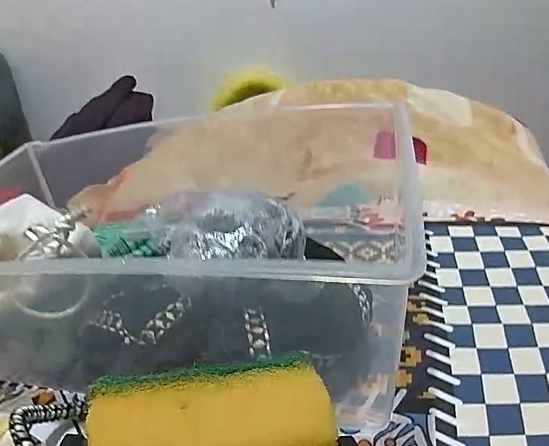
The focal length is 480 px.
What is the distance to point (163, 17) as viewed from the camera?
4.945 feet

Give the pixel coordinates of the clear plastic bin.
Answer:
(406,252)

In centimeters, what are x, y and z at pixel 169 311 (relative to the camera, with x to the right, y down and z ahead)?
(-3.3, 2.8, 14.6)

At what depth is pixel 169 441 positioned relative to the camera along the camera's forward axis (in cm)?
9.9

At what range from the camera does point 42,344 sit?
0.573ft

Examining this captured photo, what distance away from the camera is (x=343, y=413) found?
156 mm

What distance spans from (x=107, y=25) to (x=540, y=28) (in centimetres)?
145.8

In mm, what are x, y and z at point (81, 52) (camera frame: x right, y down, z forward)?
(-667, -658, 1585)

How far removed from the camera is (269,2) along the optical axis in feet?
4.767

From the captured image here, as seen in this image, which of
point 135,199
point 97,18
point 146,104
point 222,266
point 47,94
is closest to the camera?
point 222,266

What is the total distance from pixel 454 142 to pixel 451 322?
0.595 meters

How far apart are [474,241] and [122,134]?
0.222m

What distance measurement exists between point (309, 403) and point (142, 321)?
0.069m

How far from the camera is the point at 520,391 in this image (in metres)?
0.165

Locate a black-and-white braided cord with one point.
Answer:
(26, 430)

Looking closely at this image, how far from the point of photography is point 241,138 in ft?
0.923

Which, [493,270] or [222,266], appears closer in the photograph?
[222,266]

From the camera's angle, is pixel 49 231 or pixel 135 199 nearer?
pixel 49 231

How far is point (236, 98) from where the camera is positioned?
161.0cm
